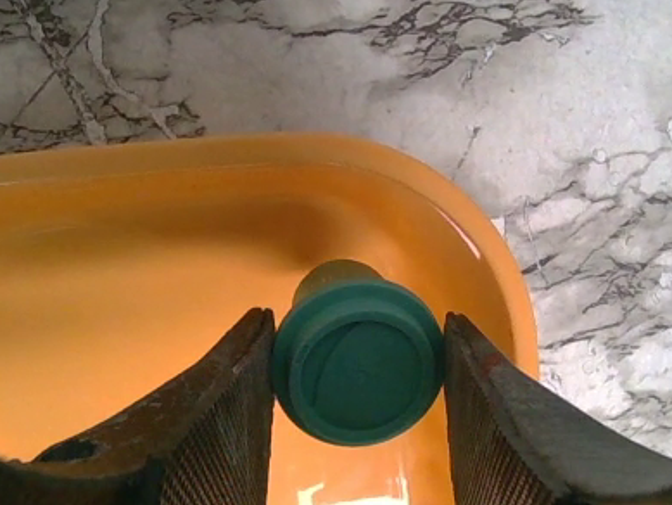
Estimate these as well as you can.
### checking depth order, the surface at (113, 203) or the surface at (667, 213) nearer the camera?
The surface at (113, 203).

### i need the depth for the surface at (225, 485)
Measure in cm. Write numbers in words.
Nine centimetres.

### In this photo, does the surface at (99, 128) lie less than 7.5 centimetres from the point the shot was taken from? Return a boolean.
False

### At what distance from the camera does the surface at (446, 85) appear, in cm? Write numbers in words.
Twenty centimetres.

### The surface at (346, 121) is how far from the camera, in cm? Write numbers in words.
Twenty centimetres.

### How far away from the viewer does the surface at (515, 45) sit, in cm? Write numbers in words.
Twenty centimetres.

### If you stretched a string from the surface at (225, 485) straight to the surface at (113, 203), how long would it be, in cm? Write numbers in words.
Eleven centimetres.

